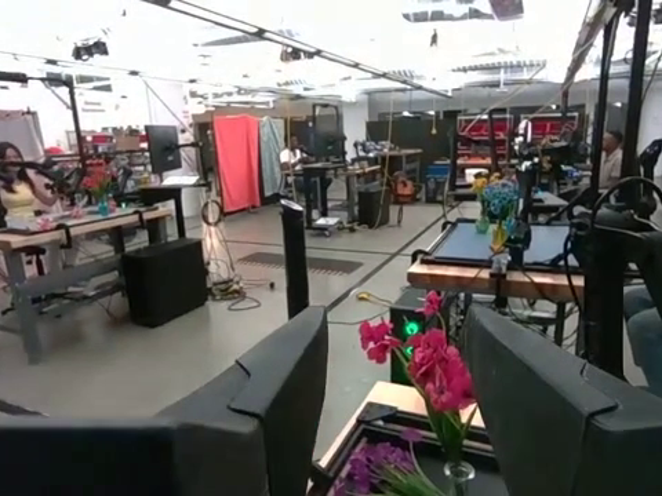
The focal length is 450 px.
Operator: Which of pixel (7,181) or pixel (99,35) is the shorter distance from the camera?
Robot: Pixel (7,181).
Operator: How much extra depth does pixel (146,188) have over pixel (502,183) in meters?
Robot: 1.81 m.
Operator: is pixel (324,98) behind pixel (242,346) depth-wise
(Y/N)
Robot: Y.
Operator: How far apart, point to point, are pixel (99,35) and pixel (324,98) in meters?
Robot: 2.70 m.
